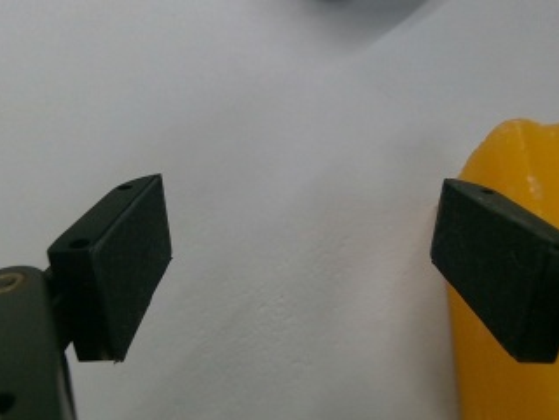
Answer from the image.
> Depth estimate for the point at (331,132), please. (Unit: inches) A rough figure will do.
Roughly 8 in
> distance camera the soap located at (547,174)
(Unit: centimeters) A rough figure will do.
Roughly 12 cm
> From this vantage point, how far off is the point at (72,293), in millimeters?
Roughly 71 mm
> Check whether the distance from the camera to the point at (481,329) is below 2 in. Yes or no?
No
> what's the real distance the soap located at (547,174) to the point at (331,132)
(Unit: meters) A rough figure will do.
Roughly 0.11 m
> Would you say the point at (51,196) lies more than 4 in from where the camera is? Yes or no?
Yes
